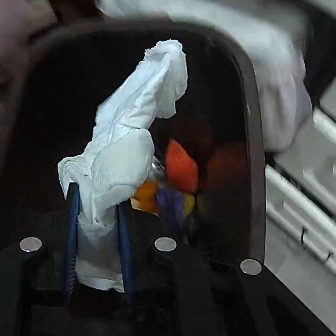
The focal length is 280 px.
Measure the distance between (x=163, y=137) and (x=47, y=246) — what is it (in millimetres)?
353

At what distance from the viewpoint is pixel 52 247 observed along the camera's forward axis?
0.259 ft

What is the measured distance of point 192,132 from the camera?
362mm

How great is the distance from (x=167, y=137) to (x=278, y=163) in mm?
208

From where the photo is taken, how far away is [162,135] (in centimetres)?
41.7

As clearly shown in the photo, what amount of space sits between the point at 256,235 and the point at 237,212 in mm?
41

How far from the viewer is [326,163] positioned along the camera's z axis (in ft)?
1.234

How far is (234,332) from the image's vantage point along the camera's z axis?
0.216 feet

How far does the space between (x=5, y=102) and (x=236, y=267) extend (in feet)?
0.721

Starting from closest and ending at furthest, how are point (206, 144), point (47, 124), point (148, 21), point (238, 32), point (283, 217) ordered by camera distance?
point (148, 21) < point (47, 124) < point (238, 32) < point (206, 144) < point (283, 217)

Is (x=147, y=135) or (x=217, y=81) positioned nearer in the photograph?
(x=147, y=135)

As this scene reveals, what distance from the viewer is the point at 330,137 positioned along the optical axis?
33.3cm

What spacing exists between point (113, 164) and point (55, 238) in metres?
0.039

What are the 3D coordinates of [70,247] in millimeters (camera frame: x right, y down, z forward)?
(-29, 26, 82)

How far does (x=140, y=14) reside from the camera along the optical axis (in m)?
0.361

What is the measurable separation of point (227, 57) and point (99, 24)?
0.121 metres

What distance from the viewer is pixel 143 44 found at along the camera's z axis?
0.248 metres

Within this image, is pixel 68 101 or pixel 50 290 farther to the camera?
pixel 68 101

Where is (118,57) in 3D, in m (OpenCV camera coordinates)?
(-0.048, -0.111, 0.263)

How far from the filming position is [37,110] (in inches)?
9.45

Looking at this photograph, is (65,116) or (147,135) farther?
(65,116)

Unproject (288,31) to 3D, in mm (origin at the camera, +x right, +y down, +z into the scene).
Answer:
(156, -153, 289)

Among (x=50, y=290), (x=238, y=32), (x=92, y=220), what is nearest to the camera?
(x=50, y=290)
